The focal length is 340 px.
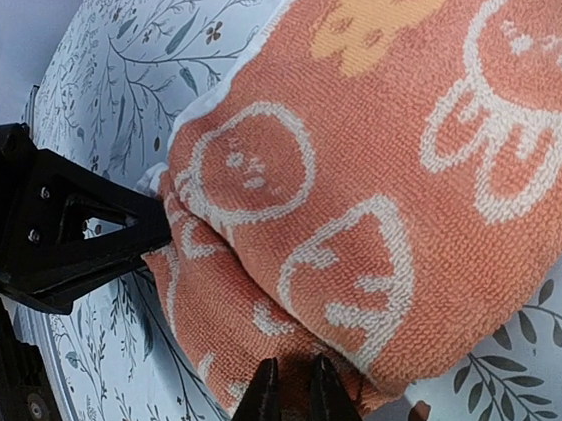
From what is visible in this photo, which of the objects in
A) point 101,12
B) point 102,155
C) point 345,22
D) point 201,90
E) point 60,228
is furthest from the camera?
point 101,12

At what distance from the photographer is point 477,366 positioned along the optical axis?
7.7cm

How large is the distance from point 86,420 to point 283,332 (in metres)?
0.25

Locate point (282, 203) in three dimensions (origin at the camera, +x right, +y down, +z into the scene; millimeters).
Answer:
(0, -2, 103)

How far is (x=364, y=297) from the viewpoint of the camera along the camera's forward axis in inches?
3.16

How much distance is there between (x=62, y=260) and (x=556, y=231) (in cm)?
16.2

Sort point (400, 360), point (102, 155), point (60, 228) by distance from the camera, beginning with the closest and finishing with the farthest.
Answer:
point (400, 360)
point (60, 228)
point (102, 155)

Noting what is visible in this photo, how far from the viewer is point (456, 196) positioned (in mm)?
73

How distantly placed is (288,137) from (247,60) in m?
0.04

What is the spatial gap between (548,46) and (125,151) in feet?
0.72

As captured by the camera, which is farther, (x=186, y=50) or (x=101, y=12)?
(x=101, y=12)

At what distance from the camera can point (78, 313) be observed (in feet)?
0.74

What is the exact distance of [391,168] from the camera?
3.38 inches

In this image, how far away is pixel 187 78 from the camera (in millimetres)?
172

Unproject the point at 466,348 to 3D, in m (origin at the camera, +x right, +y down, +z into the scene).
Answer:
(0.045, 0.034, 0.070)

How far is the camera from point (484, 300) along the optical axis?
66 mm

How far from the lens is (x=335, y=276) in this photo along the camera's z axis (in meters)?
0.09

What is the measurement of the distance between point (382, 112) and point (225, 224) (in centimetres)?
5.9

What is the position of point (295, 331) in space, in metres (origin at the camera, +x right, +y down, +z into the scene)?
(0.004, 0.034, 0.091)

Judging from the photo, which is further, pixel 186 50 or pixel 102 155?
pixel 102 155

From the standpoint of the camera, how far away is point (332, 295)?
8.4 centimetres

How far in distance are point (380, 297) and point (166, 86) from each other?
168 mm

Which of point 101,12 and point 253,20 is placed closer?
point 253,20
